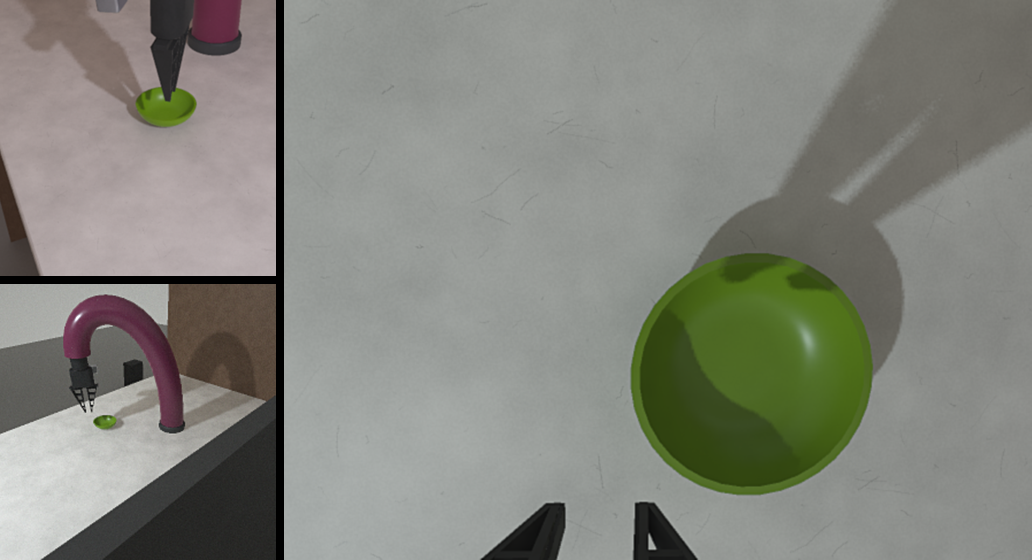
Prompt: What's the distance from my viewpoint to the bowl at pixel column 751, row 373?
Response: Maybe 18.4 centimeters.

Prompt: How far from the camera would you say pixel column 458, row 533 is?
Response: It's about 18.3 centimeters away.

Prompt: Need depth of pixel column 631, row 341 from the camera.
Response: Estimated at 18.3 centimeters.

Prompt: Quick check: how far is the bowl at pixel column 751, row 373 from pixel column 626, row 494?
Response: Just about 6.6 centimeters.

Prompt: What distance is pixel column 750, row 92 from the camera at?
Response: Roughly 18.0 centimeters.

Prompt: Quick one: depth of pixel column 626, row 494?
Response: Close to 18.7 centimeters.

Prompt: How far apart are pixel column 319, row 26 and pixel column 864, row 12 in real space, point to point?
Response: Straight line: 19.2 centimeters.

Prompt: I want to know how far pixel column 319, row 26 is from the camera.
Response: Looks like 16.6 centimeters.

